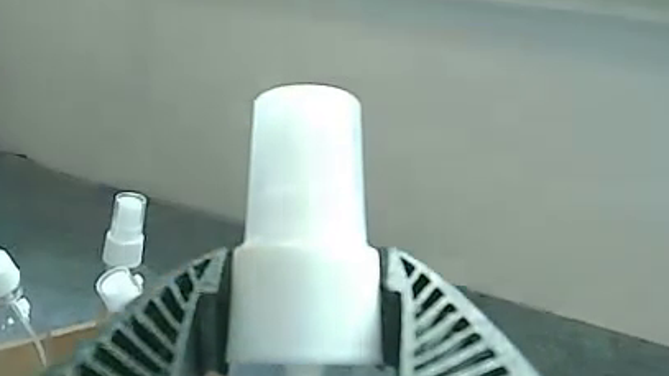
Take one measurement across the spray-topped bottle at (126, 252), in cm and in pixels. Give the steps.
Real size ≈ 2.2 cm
Edge pixels: (102, 251), (141, 253)
Size in the image = √((141 − 102)² + (253 − 251)²) = 39 px
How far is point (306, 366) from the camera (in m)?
0.12
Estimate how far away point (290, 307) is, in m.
0.12
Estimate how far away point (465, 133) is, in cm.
53.5
